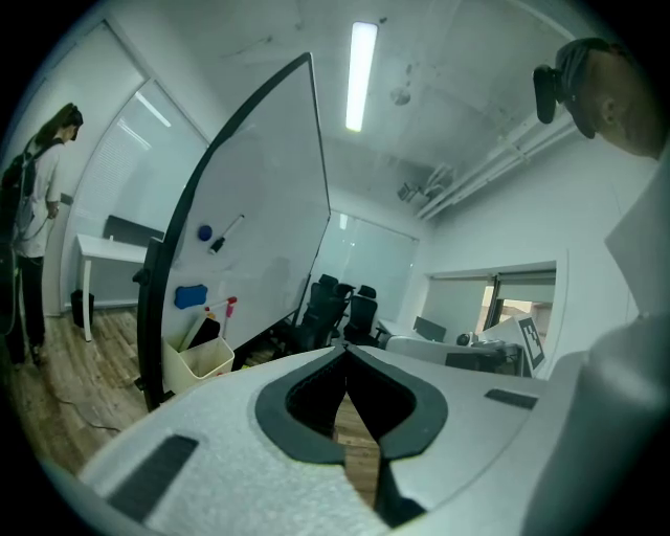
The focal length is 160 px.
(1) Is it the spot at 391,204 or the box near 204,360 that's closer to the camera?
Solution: The box near 204,360.
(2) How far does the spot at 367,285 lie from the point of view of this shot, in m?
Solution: 2.807 m.
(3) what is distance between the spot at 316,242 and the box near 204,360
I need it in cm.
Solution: 109.5 cm.
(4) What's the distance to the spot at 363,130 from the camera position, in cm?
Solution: 217.8 cm.
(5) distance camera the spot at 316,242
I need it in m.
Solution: 1.260 m.
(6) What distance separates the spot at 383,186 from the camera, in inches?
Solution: 116.3 in.
